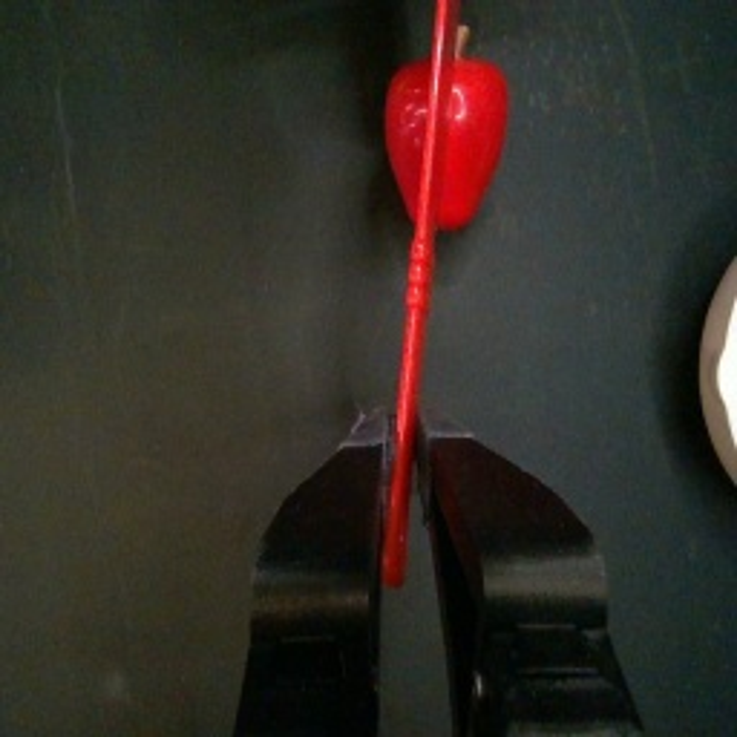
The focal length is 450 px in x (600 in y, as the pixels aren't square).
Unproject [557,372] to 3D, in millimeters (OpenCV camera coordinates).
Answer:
(96, 2, 232)

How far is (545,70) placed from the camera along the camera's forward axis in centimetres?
24.3

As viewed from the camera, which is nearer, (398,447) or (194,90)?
(398,447)

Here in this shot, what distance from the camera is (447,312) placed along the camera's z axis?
0.234 meters

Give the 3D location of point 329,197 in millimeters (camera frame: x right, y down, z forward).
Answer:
(-22, -67, 238)

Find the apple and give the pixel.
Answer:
(447, 122)

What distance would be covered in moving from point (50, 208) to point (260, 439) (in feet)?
0.489

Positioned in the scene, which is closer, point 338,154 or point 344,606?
point 344,606

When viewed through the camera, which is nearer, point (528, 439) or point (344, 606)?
point (344, 606)

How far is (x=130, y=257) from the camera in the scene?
23.9 cm

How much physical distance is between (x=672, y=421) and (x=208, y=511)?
239mm

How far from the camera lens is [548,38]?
0.244 meters

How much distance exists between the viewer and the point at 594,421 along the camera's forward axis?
0.230m

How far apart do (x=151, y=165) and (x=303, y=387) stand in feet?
0.404

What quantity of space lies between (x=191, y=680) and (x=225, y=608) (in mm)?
31

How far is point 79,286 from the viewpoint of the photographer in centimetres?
23.8

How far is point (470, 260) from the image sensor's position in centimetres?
23.6

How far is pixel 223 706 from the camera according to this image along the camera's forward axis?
0.729 ft
